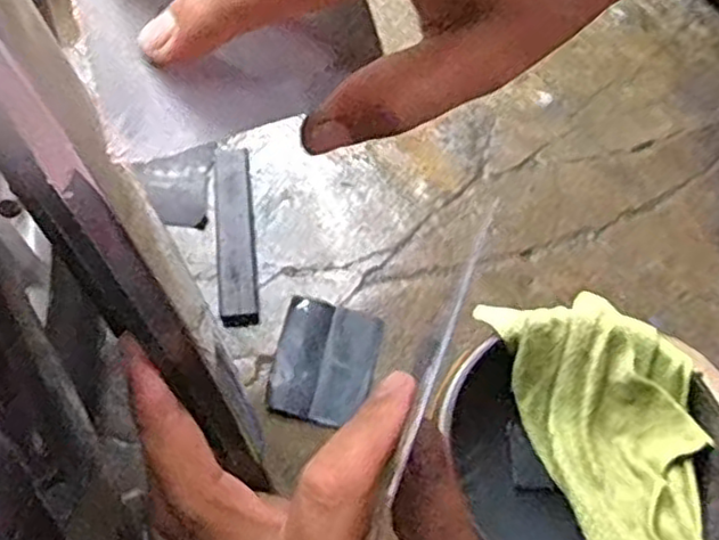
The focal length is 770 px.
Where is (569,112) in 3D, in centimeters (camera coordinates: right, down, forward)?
(28.3, -21.7, 108.3)

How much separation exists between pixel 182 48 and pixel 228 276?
73.0 cm

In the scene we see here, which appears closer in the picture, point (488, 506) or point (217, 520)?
point (217, 520)

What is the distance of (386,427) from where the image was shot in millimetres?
240

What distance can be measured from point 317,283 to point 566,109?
1.415 feet

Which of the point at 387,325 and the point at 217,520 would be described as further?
the point at 387,325

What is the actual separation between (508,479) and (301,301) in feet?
1.036

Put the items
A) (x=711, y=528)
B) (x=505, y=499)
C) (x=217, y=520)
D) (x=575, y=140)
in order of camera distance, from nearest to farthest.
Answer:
(x=217, y=520) → (x=711, y=528) → (x=505, y=499) → (x=575, y=140)

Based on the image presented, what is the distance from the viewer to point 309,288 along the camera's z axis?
3.080ft

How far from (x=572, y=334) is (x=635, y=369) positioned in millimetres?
57

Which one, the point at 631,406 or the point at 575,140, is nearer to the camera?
the point at 631,406

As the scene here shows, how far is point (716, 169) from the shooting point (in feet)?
3.382

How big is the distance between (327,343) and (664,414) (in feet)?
1.192

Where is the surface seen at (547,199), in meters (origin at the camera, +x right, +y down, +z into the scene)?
(0.230, -0.088, 0.986)

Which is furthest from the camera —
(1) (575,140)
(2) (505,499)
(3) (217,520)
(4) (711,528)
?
(1) (575,140)

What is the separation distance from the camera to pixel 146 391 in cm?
21.8

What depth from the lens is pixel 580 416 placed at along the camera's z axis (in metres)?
0.678

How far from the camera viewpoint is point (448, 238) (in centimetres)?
97.9

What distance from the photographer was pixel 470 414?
784 millimetres

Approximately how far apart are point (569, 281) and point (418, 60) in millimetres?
760

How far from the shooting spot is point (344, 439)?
239 mm

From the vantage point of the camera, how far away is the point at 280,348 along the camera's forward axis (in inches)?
35.50

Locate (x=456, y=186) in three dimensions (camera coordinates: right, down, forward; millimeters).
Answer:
(126, -111, 1033)
